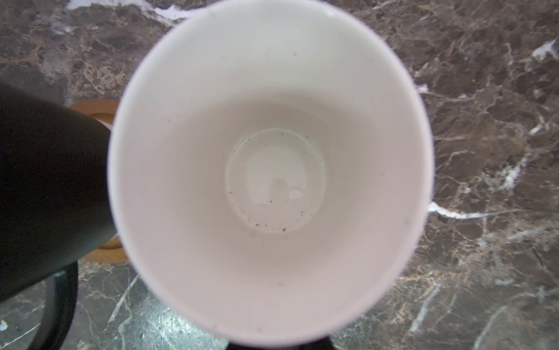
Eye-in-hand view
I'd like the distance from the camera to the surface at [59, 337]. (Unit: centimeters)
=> About 9.7 centimeters.
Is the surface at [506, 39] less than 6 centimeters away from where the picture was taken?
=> No.
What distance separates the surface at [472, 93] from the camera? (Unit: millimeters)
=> I'd estimate 151 millimeters.
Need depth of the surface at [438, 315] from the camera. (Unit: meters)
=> The camera is 0.157 meters from the surface at [438, 315].
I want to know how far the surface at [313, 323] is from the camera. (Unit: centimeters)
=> 5.1 centimeters, roughly.
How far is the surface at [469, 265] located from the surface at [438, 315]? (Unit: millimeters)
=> They're about 44 millimeters apart.
